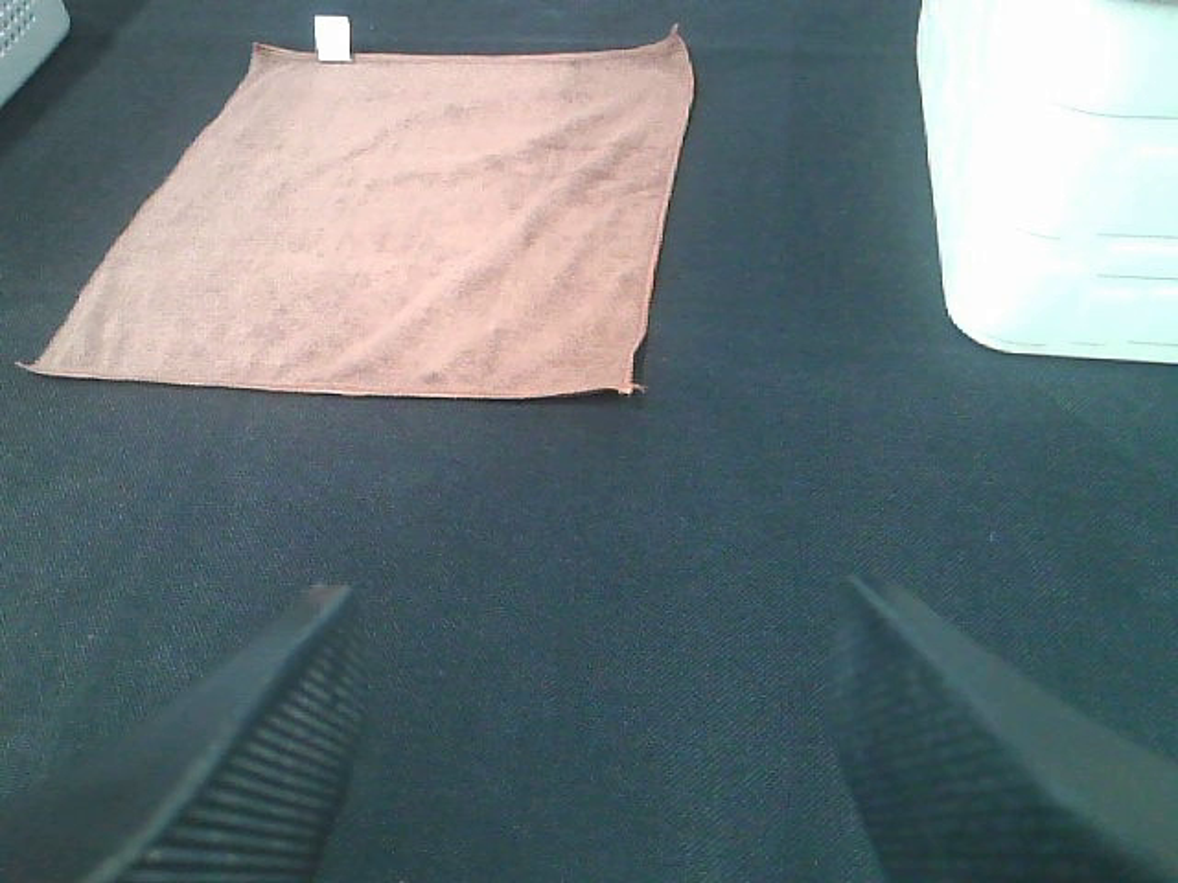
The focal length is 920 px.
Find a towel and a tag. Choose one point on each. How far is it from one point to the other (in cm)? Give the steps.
Towel: pixel (387, 225), depth ~ 55.8 cm
Tag: pixel (334, 28), depth ~ 69.4 cm
Offset across the image ~ 18.6 cm
Depth offset = 69.4 - 55.8 = 13.6 cm
Total distance = sqrt(offset across the image**2 + depth offset**2) = sqrt(18.6**2 + 13.6**2) = 23.0 cm
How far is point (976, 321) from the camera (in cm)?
46.3
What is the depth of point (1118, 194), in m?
0.376
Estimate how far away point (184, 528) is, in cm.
42.9
